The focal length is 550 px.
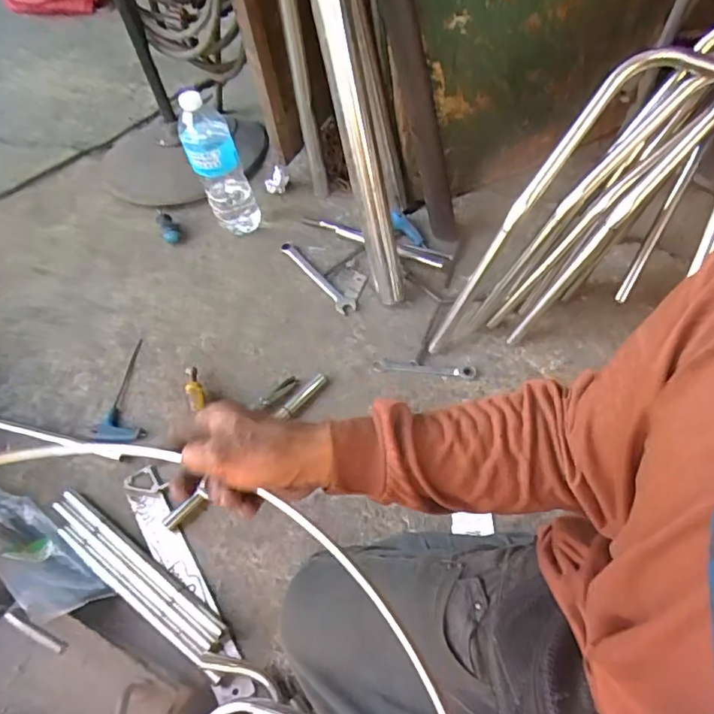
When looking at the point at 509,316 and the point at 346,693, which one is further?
the point at 509,316

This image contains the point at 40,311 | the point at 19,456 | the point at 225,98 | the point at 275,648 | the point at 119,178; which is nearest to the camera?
the point at 19,456

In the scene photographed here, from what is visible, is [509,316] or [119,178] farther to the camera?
[119,178]

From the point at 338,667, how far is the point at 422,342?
509 mm

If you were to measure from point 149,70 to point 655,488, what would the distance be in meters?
1.16

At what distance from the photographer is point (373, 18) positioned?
80.2 cm

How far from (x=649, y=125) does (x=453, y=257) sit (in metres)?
0.38

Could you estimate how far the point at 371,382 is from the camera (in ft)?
2.87

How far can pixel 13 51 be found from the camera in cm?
153.5

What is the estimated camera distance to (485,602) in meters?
0.49

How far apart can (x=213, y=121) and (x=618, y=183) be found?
636mm

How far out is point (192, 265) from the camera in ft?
3.43

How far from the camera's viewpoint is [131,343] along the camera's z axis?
973mm

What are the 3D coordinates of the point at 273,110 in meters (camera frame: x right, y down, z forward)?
(-0.139, -0.423, 0.993)

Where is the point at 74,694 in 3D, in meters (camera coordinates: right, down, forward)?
(-0.314, 0.378, 0.626)

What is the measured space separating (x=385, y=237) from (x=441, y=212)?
247mm

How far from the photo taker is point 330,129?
3.783 feet

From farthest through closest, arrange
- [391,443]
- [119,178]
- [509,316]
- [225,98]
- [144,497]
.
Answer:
1. [225,98]
2. [119,178]
3. [509,316]
4. [144,497]
5. [391,443]

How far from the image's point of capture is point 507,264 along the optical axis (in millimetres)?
832

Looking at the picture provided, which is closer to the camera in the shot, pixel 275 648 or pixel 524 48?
pixel 275 648

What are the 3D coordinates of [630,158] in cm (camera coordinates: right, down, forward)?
(36.9, -26.6, 72.3)

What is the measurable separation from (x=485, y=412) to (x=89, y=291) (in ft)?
2.90

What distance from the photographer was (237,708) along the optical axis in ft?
2.03
